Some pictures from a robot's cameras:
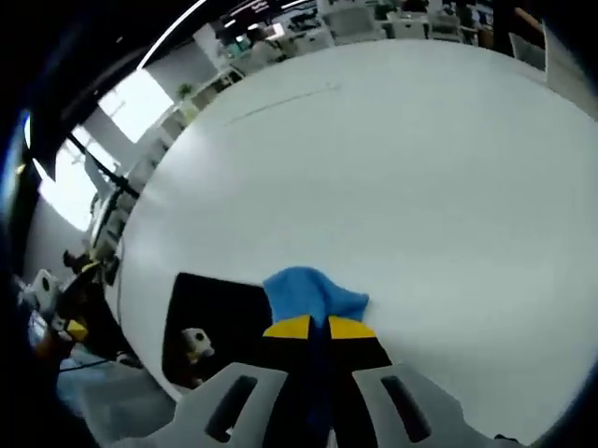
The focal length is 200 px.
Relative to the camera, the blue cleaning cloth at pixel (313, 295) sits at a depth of 4.4 inches.
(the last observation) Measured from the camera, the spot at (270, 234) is 7.8 inches away.
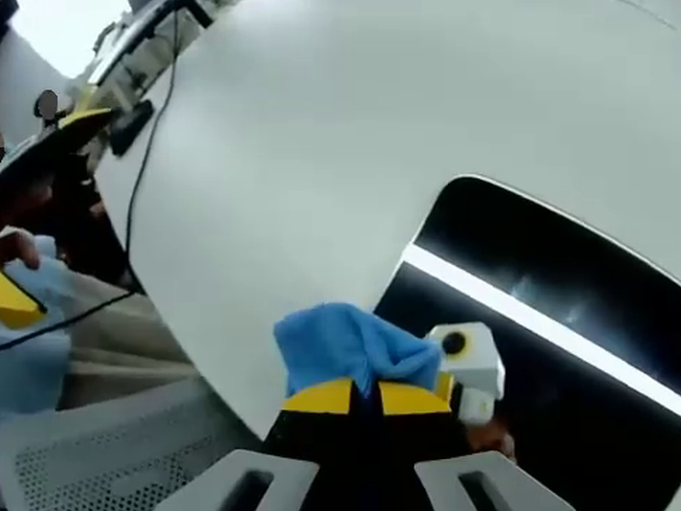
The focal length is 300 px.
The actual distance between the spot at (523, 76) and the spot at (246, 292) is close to 9.6 inches.
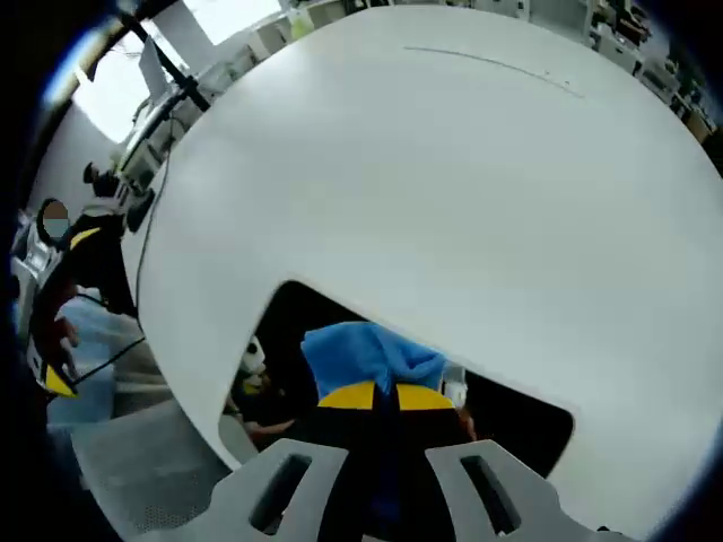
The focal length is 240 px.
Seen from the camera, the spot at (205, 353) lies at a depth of 6.8 inches.
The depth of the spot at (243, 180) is 8.8 inches.
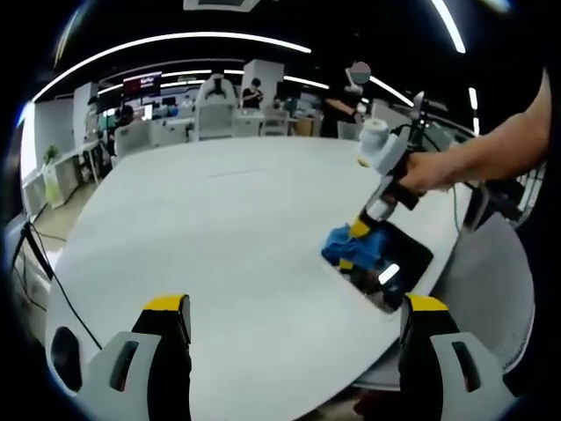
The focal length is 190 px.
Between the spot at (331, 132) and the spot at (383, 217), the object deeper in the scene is the spot at (331, 132).
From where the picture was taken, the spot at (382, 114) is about 43.0 inches away.
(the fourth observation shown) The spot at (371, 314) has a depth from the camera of 8.2 inches.
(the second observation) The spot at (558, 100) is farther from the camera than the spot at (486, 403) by 1.2 inches.
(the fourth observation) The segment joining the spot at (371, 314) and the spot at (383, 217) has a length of 5.8 inches.
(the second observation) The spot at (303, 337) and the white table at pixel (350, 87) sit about 7.3 inches from each other.
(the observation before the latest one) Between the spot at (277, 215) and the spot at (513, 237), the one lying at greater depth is the spot at (277, 215).
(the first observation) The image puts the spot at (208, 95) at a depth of 126.6 inches.
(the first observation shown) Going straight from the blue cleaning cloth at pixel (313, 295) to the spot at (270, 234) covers 4.0 inches.
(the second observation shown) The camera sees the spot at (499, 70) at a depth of 6.4 inches.
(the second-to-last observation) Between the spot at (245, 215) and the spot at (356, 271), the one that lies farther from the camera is the spot at (245, 215).
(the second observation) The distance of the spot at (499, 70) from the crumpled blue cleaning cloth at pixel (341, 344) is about 8.3 inches.
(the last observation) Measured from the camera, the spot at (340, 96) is 60.7 inches away.
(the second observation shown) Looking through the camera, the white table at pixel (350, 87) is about 8.0 inches away.
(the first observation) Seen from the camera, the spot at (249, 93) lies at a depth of 20.8 inches.
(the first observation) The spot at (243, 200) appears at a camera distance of 9.6 inches.
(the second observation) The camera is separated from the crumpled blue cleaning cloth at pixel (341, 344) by 4.5 inches.
